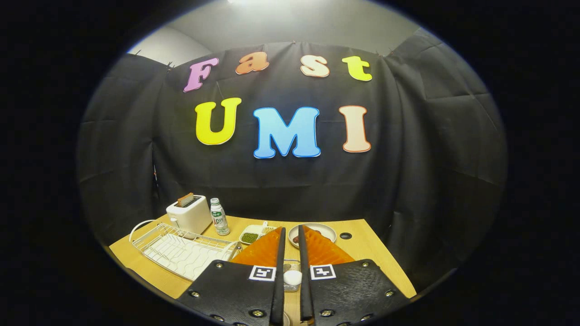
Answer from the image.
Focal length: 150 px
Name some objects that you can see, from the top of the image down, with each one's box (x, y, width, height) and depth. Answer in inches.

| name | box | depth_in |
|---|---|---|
| yellow letter U | [195, 98, 46, 47] | 29.3 |
| blue letter M | [253, 107, 68, 51] | 30.1 |
| white toaster | [166, 195, 47, 40] | 20.0 |
| white bottle | [210, 198, 20, 37] | 20.9 |
| white divided dish | [238, 221, 30, 24] | 24.4 |
| white round plate | [288, 223, 49, 25] | 24.2 |

